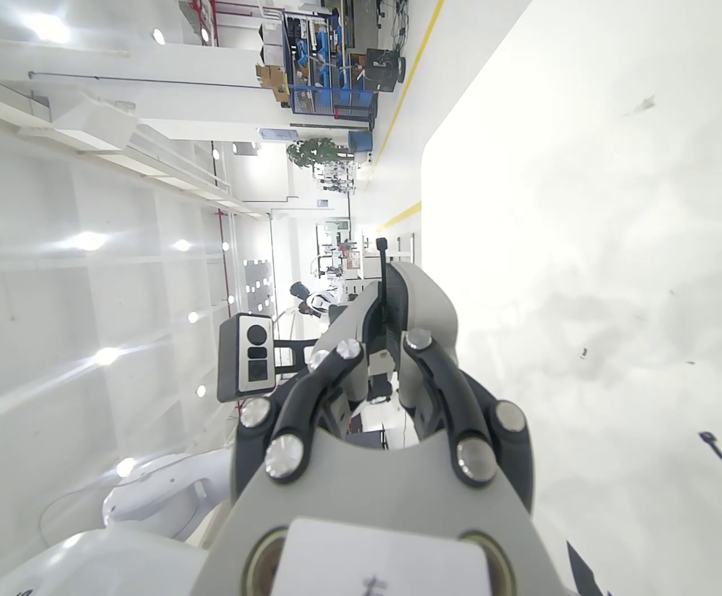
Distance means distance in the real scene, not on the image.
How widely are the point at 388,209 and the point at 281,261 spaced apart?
4208 millimetres

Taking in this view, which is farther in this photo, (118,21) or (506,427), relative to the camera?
(118,21)

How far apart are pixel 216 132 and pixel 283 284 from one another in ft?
12.29

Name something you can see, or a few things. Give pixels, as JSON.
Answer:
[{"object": "black zip tie", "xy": [383, 263]}]

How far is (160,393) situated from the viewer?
174.65 inches

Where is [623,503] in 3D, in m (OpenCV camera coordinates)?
(0.200, 0.186, 0.207)

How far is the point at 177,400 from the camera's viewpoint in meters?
4.69

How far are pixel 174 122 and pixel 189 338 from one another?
3.96 metres

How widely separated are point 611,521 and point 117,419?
19.022ft

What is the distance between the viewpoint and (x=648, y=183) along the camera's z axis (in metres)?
0.18

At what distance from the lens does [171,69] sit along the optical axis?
3.88 m

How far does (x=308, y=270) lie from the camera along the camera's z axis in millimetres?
7049

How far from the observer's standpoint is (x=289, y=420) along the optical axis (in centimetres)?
6.5

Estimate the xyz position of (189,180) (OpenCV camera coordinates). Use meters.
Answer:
(-3.881, -1.964, 5.034)

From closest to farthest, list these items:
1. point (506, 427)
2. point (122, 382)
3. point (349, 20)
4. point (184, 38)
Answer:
point (506, 427), point (349, 20), point (122, 382), point (184, 38)

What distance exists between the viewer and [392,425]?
4.32 meters

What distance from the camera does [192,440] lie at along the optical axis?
4.79m

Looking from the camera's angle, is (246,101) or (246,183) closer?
(246,101)
